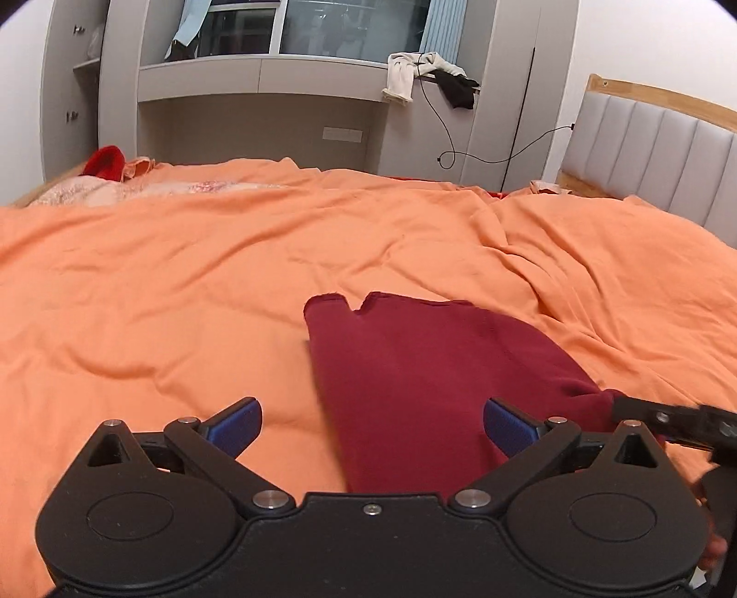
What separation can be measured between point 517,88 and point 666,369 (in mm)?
1856

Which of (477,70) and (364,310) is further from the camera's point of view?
(477,70)

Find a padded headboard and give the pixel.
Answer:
(654,157)

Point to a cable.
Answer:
[447,133]

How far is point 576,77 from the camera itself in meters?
1.393

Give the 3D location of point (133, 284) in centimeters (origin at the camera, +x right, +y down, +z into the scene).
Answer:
(-28.8, -4.0, 33.3)

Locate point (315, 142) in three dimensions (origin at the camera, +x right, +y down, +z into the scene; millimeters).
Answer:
(-400, -1144, 2015)

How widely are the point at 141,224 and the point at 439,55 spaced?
6.255 feet

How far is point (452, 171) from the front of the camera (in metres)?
1.756

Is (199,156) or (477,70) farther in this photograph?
(199,156)

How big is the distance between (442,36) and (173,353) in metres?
2.353

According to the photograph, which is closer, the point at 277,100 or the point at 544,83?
the point at 544,83

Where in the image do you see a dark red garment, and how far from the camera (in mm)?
(429, 368), 269 mm

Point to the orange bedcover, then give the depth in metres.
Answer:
(184, 285), 0.344 metres

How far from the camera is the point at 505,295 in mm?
418

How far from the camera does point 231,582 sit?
4.1 cm

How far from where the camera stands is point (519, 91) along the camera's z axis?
4.985 feet

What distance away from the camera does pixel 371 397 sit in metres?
0.236

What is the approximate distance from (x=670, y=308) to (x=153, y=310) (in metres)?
0.708

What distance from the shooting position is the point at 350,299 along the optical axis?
1.235 feet

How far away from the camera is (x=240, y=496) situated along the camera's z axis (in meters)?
0.061
